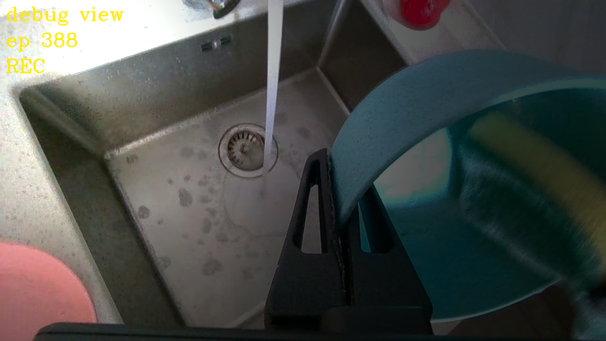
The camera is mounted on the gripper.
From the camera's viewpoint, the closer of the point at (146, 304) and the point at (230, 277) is the point at (146, 304).
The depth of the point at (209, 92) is 57.0 centimeters.
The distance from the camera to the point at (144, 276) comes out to 44.4 centimeters.
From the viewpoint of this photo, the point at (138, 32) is 40.8 centimeters away.
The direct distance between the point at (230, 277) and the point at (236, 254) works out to 4.1 centimeters.
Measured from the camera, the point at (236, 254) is 54.7 centimeters away.
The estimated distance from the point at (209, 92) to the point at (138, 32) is 17.3 centimeters.
